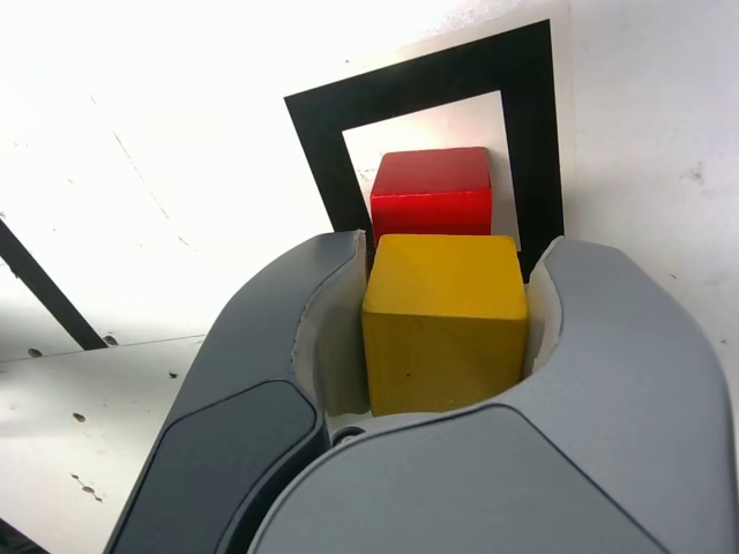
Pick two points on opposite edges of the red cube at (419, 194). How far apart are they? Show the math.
Physical size ~ 3.9 cm
Edge pixels: (369, 199), (491, 189)
Apparent size = sqrt((491 - 369)**2 + (199 - 189)**2) = 122 px
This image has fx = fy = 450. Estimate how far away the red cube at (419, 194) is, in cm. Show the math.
Distance from the camera = focal length * physical size / apparent size = 450 * 3.9 / 122 = 14.4 cm
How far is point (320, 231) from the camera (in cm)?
20.7
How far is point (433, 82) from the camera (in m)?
0.163
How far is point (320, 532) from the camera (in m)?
0.051
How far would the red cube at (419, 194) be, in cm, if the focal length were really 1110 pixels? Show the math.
Distance from the camera = focal length * physical size / apparent size = 1110 * 3.9 / 122 = 35.5 cm
